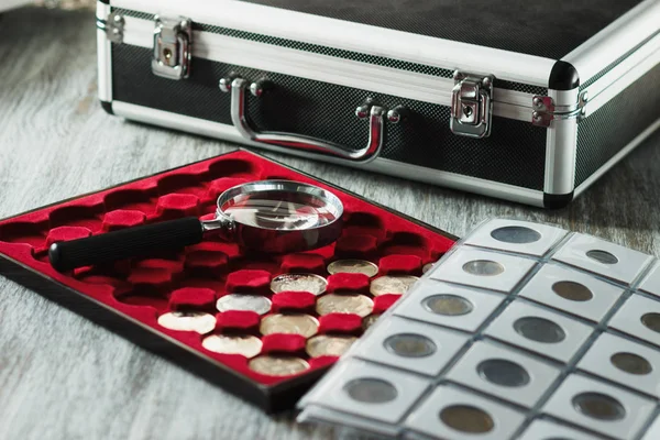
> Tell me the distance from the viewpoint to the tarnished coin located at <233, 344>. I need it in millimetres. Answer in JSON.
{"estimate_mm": 869}
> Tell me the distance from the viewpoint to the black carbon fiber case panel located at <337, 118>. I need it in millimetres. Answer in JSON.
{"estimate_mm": 1101}
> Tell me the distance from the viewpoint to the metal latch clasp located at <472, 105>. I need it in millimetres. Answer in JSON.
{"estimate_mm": 1034}
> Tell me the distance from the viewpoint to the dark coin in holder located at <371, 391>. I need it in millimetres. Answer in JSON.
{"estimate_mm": 793}
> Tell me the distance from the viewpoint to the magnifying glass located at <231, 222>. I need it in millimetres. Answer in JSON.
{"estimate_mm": 951}
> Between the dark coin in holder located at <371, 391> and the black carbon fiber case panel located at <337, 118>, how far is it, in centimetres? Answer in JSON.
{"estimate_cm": 34.2}
